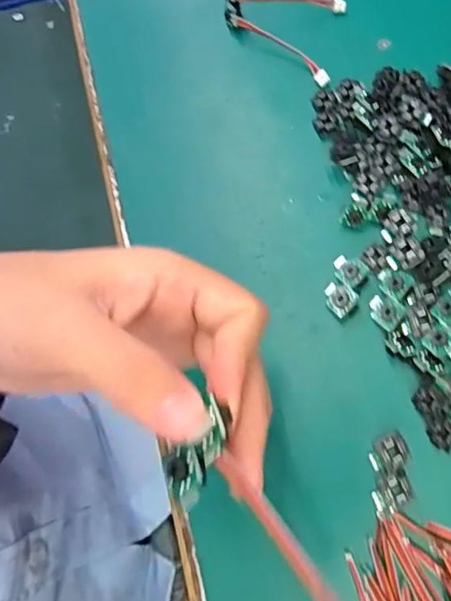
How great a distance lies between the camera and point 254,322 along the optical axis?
0.645 ft

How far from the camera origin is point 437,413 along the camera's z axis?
25.5cm

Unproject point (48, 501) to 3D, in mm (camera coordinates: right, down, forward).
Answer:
(-89, 102, 344)

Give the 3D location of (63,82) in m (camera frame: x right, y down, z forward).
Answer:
(-0.215, -0.306, 0.749)

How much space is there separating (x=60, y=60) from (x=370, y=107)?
585 mm

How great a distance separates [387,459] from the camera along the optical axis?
25.8cm

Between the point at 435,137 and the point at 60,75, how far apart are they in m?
0.622

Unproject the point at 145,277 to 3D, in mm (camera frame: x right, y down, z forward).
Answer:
(-25, -11, 199)

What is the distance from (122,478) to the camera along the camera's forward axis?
1.445 feet

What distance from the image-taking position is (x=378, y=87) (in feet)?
0.975

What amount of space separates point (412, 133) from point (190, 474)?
0.211 metres

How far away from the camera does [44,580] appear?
0.329m

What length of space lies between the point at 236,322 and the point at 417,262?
0.123 metres

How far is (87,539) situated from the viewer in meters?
0.398

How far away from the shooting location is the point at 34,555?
1.066 ft

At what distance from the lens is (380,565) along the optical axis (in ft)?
0.824
